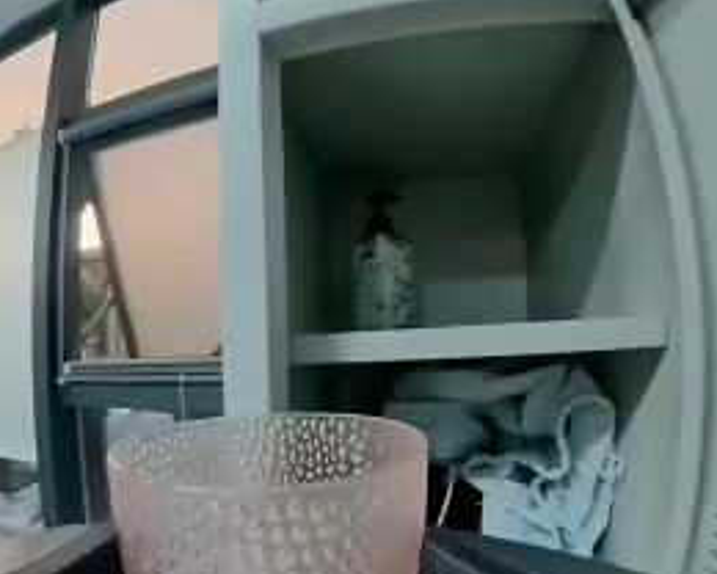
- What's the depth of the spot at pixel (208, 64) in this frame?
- 117.9cm.
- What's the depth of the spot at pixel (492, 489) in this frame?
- 36.1cm.
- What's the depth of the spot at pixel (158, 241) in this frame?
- 116.3cm.
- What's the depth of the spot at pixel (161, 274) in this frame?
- 116.1cm.
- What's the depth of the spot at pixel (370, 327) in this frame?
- 46.7cm.
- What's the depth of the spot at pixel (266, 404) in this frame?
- 23.4cm.
